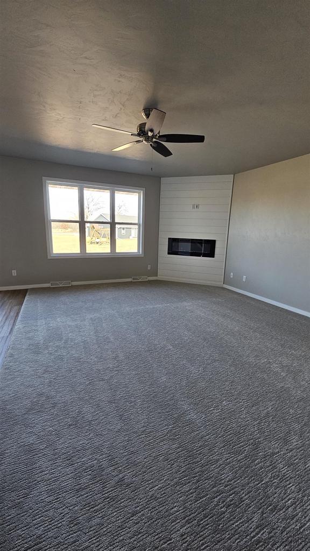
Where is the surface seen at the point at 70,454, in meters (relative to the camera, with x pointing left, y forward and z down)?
(0.54, 1.46, 1.14)

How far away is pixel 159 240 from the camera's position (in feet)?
20.4

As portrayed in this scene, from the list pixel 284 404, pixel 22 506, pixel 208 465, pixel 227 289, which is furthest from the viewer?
pixel 227 289

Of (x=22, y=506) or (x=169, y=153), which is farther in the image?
(x=169, y=153)

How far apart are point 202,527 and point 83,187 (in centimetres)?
558

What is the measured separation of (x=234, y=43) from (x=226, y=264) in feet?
14.9

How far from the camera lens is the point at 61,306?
4039 mm

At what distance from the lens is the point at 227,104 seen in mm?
2416

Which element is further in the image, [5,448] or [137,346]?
[137,346]

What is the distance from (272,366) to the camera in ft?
8.07

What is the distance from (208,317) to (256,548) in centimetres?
280

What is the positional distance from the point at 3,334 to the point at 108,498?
2.53m

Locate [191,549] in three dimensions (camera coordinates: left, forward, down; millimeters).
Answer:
(-166, 1029, 1233)

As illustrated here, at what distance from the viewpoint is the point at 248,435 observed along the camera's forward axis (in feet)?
5.37

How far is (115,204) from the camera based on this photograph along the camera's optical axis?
563 cm

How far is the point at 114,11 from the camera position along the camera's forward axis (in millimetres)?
1419

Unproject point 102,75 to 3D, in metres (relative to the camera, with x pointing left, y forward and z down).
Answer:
(0.47, 2.04, -1.78)

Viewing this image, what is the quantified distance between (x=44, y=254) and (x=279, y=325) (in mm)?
4865

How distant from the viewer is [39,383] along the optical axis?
2100mm

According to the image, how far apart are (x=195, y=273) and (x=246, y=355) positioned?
141 inches

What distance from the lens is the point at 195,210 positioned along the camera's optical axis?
582 centimetres

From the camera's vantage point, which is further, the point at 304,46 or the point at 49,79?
the point at 49,79

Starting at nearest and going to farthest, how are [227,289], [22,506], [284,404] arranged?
[22,506], [284,404], [227,289]
